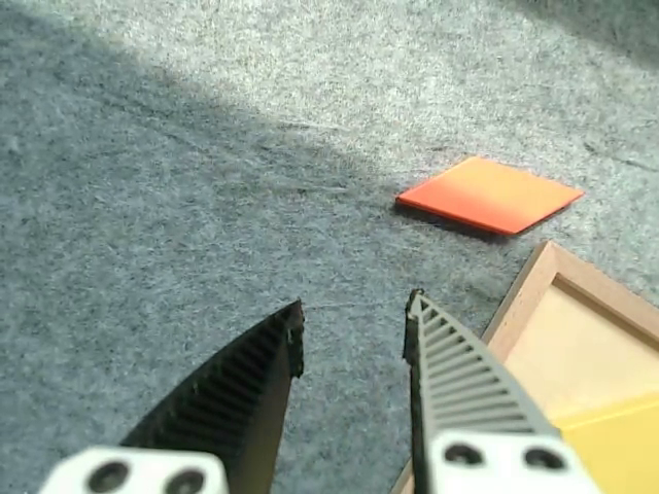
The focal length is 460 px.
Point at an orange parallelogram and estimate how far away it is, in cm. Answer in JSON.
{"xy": [489, 195], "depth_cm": 18.2}
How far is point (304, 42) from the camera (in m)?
0.189
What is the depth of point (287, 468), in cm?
18.1
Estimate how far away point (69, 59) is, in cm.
18.2
